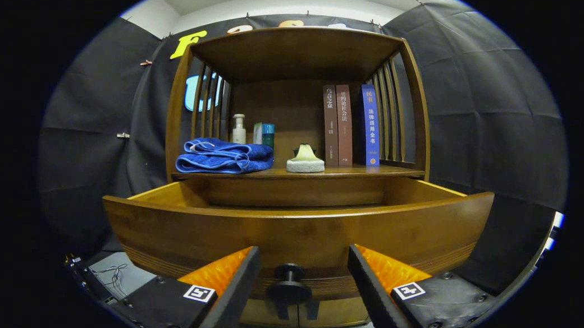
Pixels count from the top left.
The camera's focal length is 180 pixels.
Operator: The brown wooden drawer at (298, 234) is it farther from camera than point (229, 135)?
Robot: nope
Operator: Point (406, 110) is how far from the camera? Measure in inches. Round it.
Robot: ~35 inches
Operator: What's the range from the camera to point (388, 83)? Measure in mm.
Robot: ~434 millimeters
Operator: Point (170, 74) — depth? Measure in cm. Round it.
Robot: ~92 centimeters
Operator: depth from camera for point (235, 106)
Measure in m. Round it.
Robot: ~0.67 meters
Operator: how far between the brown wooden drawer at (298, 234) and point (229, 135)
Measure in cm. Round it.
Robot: ~60 centimeters
